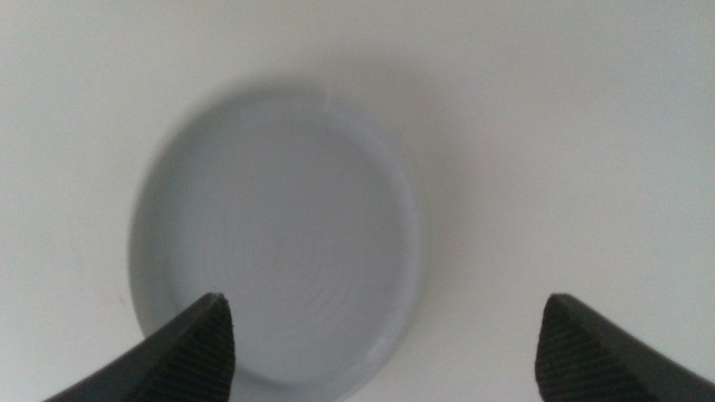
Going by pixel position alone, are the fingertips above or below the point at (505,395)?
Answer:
above
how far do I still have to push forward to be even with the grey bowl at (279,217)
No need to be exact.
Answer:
18 centimeters
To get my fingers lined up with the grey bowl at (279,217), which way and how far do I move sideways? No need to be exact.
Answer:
5 centimeters left
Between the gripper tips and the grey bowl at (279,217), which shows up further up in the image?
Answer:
the grey bowl at (279,217)
